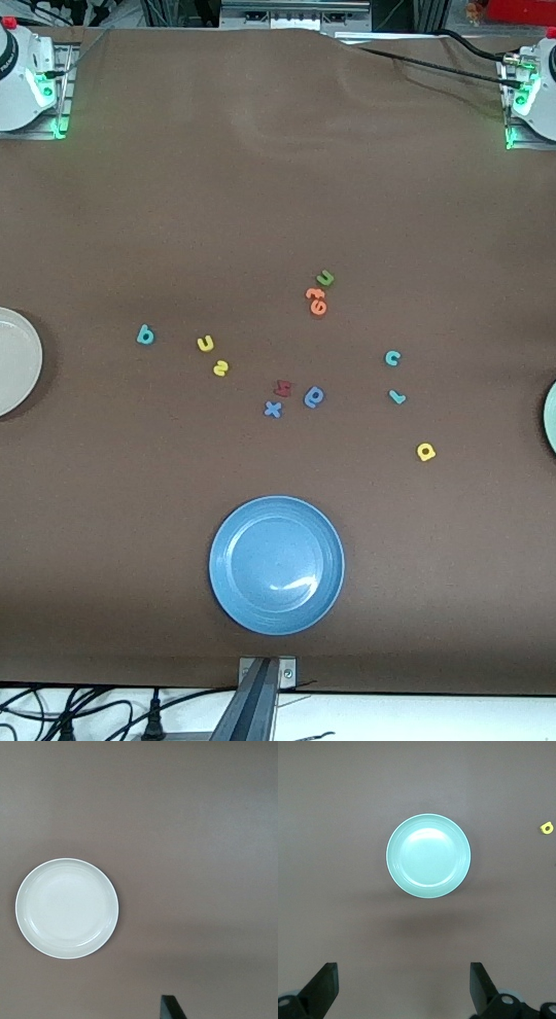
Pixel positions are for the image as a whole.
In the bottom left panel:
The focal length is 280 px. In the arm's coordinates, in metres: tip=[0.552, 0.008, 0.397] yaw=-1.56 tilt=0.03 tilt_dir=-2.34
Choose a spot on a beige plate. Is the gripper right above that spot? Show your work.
Beige plate: at (66, 908)
Where the gripper would land: (88, 903)
Gap right in the picture ~ -0.044 m
Gap up in the picture ~ -0.008 m
Picture right, in the arm's axes = (cos(yaw), sin(yaw)) = (cos(-1.56), sin(-1.56)) = (0.011, -1.000)
Picture up, in the arm's axes = (-sin(yaw), cos(yaw)) = (1.000, 0.011)
Move = gap right * picture right + gap up * picture up = -0.044 * (0.011, -1.000) + (-0.008) * (1.000, 0.011) = (-0.008, 0.044) m
Goal = tip + move = (0.552, 0.008) + (-0.008, 0.044) = (0.544, 0.052) m
Distance to move = sqrt((-0.008)**2 + 0.044**2) = 0.045 m
Lined up (within 0.02 m)? 0.045 >= 0.02, so no
